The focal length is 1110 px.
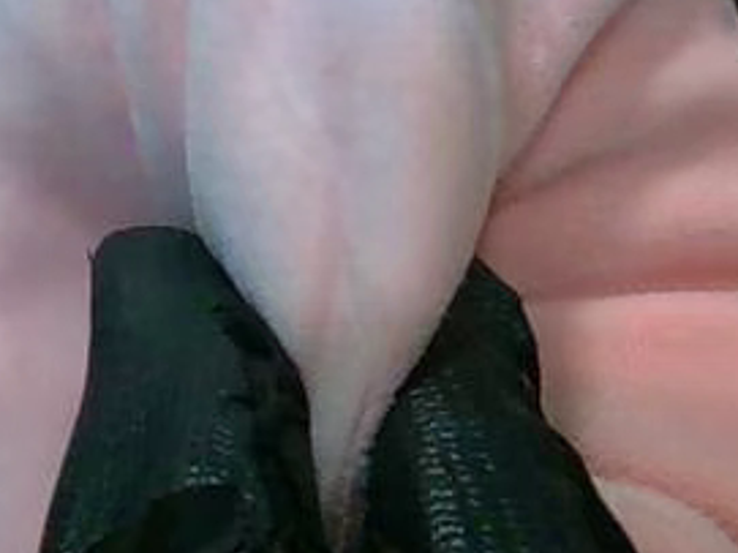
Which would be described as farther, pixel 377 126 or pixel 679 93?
pixel 679 93

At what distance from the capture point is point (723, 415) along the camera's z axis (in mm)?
107

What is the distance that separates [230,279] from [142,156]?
3.1 centimetres

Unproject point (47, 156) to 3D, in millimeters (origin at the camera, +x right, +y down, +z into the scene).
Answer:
(-33, -12, 109)

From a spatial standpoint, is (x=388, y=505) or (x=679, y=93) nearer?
(x=388, y=505)

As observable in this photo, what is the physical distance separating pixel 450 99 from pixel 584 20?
0.04 metres

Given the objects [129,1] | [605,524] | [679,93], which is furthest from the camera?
[679,93]

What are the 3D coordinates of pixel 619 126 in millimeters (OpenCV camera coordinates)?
(25, -15, 116)

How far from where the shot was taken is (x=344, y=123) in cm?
7.5

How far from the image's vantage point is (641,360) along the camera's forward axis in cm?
11.3

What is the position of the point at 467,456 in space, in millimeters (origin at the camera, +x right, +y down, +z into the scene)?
(5, 10, 64)

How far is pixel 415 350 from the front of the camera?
0.07m

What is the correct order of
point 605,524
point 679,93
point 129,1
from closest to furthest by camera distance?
1. point 605,524
2. point 129,1
3. point 679,93

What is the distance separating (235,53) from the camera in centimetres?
8.1

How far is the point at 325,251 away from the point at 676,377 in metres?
0.05

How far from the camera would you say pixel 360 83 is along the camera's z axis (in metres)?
0.08

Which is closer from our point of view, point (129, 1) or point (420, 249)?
point (420, 249)

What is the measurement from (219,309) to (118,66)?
1.56 inches

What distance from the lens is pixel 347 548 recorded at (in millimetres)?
67

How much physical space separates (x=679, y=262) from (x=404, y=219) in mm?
56

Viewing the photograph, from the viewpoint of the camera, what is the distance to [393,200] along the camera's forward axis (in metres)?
0.07

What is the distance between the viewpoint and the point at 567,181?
11.6 cm

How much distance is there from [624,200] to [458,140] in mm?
48
